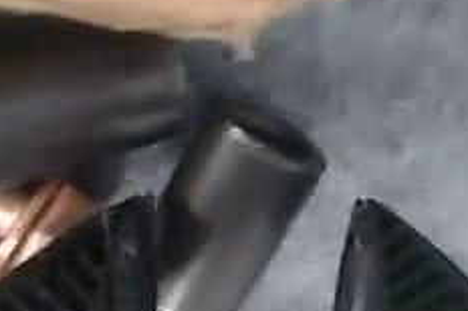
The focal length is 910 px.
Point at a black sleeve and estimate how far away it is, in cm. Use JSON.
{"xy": [47, 118], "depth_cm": 11.5}
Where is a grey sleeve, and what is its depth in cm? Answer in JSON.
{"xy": [226, 198], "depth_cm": 11.9}
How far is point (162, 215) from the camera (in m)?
0.12
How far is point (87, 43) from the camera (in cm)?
11.7
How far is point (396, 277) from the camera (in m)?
0.11
